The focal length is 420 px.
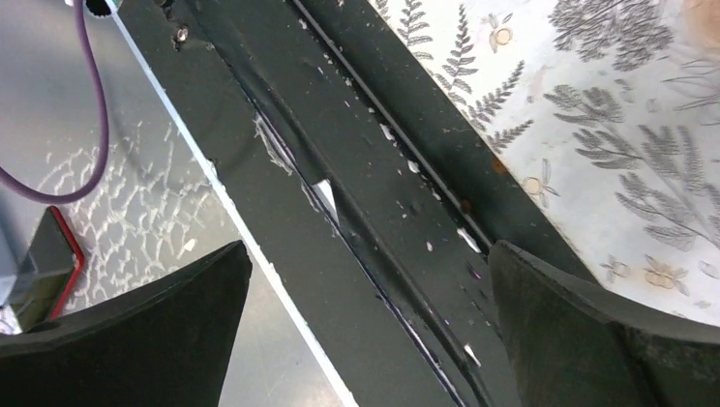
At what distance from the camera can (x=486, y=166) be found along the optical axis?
0.684 feet

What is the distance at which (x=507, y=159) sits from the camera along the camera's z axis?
20.0cm

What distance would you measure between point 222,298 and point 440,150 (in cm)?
13.9

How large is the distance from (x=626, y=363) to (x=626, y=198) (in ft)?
0.43

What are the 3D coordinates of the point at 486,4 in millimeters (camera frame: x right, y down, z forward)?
(62, -97, 200)

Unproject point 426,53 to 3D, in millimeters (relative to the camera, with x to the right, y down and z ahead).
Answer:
(35, -79, 218)

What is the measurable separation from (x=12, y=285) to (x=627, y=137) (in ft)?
1.93

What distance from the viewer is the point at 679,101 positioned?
164 millimetres

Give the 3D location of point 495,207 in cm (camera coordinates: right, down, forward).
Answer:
(6.8, 0.2, 20.8)

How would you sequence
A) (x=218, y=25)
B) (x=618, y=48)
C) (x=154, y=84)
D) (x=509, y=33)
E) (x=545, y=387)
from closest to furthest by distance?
(x=545, y=387)
(x=618, y=48)
(x=509, y=33)
(x=218, y=25)
(x=154, y=84)

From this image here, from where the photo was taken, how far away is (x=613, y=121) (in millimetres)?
177

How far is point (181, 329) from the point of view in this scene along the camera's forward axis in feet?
0.33

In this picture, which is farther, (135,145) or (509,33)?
(135,145)

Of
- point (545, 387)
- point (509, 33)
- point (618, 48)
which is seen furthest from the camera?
point (509, 33)

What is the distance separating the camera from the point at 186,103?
309mm

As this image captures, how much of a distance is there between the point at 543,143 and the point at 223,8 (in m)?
0.23

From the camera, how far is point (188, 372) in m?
0.10

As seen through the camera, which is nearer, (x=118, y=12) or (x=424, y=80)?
(x=424, y=80)

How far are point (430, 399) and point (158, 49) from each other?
31.1 centimetres

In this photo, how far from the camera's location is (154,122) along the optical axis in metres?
0.33

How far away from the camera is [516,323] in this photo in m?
0.12

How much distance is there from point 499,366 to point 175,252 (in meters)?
0.25

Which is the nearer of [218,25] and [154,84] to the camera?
[218,25]
